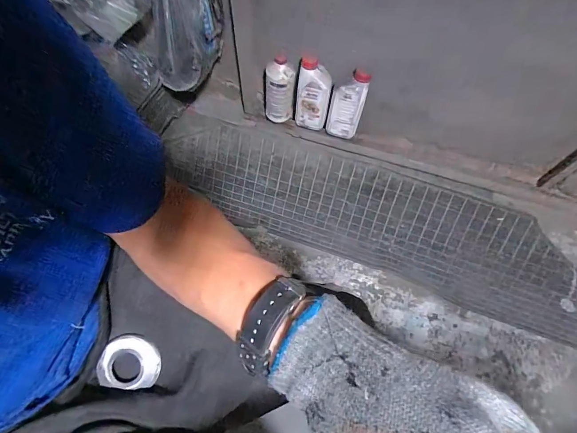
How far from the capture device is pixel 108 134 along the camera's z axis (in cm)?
25.0

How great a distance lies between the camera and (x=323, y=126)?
3.571 feet

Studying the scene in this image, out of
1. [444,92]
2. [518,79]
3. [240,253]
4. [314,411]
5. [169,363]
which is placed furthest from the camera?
[444,92]

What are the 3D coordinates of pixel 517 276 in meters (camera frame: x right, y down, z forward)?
(0.652, 0.170, 0.938)

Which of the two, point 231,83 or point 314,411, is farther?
point 231,83

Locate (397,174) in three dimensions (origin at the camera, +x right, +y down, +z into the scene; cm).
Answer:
(35.1, -13.6, 106.7)

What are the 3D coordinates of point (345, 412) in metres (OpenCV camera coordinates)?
(0.028, 0.096, 0.161)

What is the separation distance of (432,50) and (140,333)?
0.91 m

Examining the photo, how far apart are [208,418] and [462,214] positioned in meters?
0.94

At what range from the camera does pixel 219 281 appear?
248mm

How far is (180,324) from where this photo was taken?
1.266 ft

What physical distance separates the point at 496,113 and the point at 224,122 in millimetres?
850

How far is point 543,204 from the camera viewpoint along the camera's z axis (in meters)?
1.02

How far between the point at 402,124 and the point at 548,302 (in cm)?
65.9

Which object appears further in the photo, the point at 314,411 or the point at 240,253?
the point at 240,253

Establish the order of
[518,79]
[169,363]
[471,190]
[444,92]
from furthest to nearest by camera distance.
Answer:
[471,190] → [444,92] → [518,79] → [169,363]

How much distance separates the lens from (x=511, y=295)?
0.91 m

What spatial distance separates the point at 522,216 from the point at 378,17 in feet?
2.40

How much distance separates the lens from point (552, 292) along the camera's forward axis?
3.032 feet

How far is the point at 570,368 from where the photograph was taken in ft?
2.71

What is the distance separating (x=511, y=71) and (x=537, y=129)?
0.678 ft

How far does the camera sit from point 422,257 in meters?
0.96

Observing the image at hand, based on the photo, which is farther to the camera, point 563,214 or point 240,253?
point 563,214
